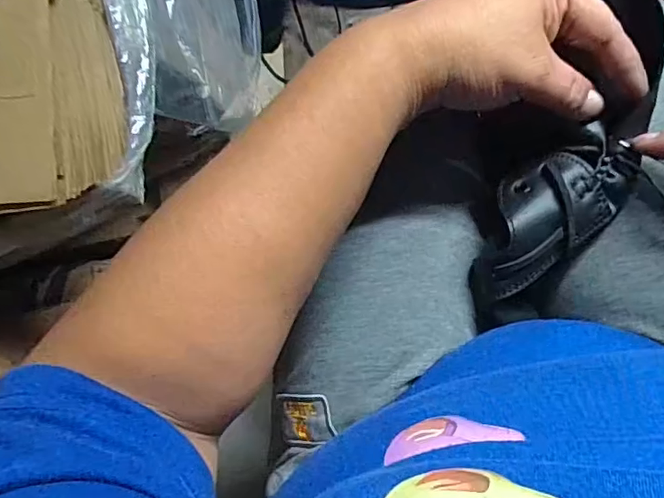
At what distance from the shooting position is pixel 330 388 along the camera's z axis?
306 mm

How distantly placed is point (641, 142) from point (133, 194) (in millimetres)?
302

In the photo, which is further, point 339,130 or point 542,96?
point 542,96

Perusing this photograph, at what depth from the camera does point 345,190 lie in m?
0.232

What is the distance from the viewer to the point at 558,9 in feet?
0.822

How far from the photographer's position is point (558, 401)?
193 mm

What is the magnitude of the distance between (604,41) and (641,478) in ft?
0.690

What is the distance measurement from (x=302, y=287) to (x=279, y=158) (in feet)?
0.187

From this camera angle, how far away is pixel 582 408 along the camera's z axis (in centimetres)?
18.6

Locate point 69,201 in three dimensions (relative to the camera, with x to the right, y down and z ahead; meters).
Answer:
(-0.156, -0.027, 0.332)

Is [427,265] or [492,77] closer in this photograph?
[492,77]

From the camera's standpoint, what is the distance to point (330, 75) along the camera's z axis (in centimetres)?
23.3

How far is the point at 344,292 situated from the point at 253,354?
0.301ft

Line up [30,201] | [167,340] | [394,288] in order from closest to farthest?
[167,340]
[394,288]
[30,201]

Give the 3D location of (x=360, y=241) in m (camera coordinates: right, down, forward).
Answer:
(0.017, -0.004, 0.307)

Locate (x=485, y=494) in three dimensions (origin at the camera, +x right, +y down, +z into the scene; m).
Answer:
(0.043, 0.068, 0.143)

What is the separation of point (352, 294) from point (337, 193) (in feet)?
0.303

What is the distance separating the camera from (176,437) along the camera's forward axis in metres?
0.206

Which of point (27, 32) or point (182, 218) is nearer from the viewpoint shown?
point (182, 218)

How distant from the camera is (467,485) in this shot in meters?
0.148

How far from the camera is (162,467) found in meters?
0.192

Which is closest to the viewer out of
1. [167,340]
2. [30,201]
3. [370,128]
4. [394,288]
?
[167,340]

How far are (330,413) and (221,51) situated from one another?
370 mm
